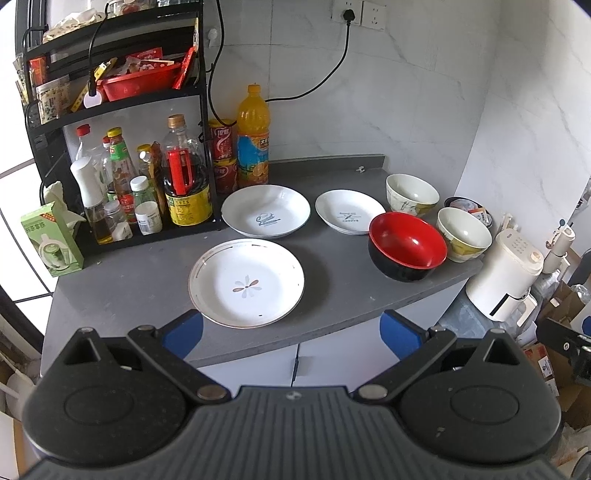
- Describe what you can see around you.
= I'm facing a kitchen corner with white marbled walls and a grey counter holding white plates and several bowls. A black rack on the left is crowded with bottles and jars, and a white kettle-like appliance is on the right. My dark gripper parts with blue tips are at the bottom of the view.
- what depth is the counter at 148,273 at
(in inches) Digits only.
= 19.3
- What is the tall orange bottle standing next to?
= The stacked red cans
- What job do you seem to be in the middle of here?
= I seem to be sorting or stacking plates and bowls on a kitchen counter.
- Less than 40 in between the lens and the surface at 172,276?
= Yes.
